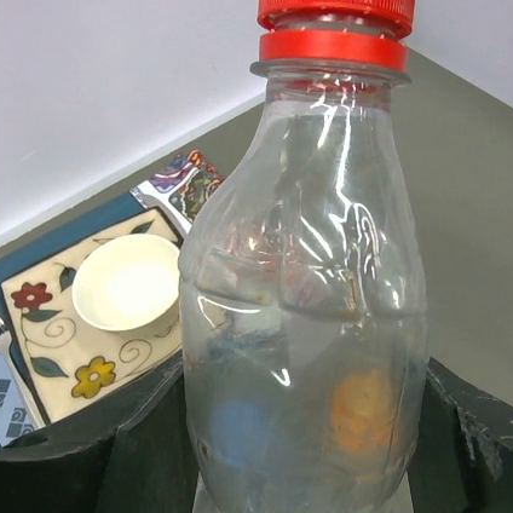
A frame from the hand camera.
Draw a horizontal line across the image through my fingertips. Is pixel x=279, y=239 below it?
no
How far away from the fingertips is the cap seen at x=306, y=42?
3.6 in
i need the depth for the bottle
3.3 in
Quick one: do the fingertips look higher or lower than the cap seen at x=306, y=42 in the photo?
lower
